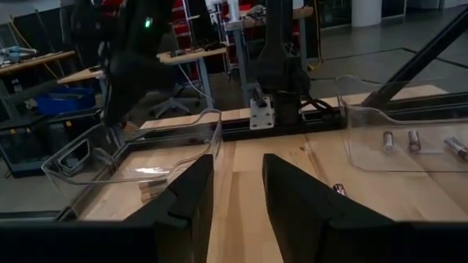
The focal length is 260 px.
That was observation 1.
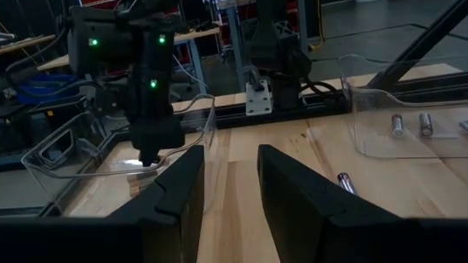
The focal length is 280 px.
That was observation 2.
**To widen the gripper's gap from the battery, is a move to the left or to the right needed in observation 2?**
Left

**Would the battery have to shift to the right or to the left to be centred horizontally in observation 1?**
Left

